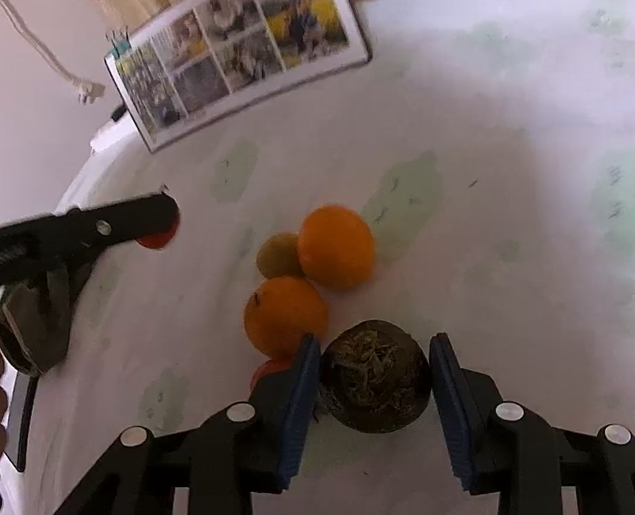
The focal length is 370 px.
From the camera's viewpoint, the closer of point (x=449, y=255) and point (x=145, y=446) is point (x=145, y=446).
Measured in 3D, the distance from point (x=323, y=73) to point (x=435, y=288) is 0.25 m.
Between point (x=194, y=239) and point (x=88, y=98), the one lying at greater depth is point (x=88, y=98).
